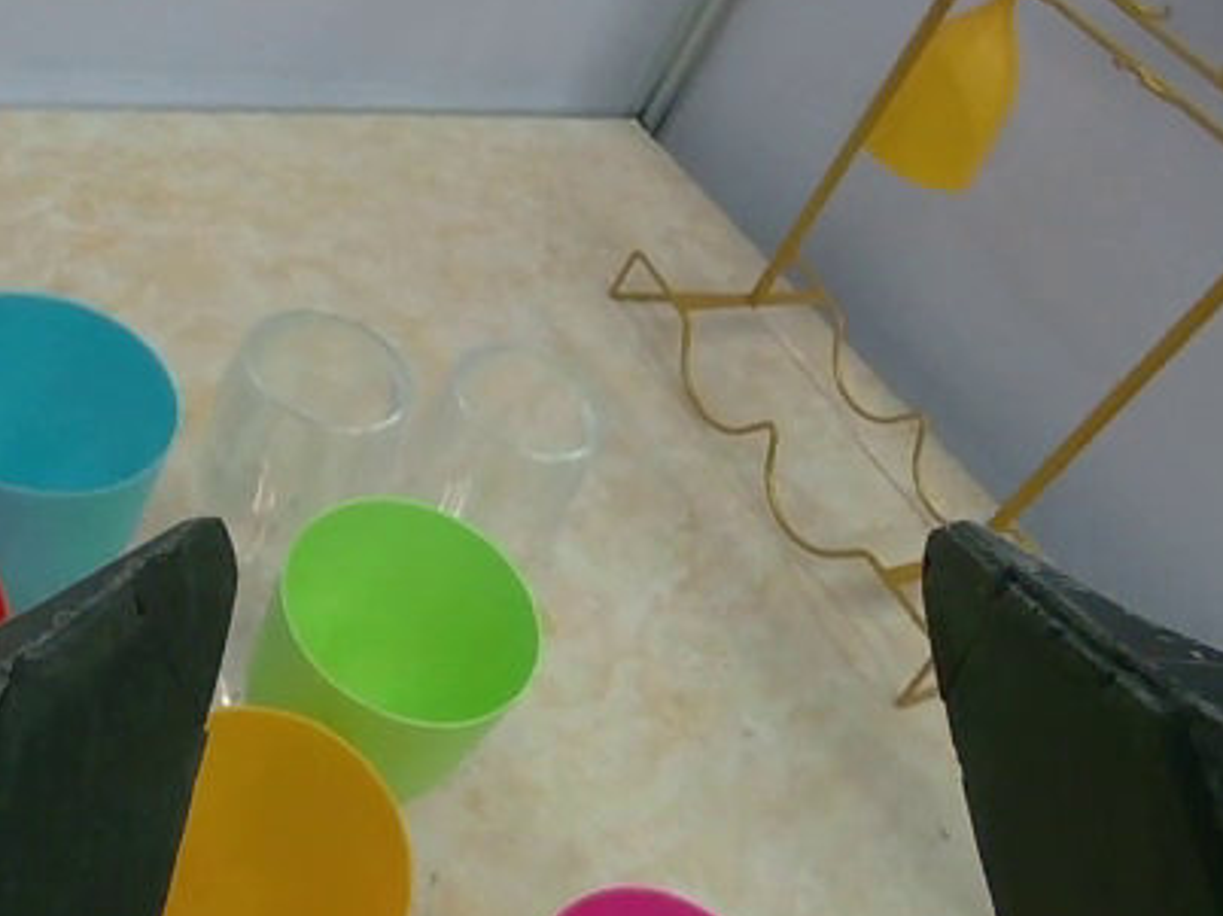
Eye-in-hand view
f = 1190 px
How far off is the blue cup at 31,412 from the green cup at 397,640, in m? 0.147 metres
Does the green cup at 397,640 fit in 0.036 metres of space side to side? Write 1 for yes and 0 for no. 0
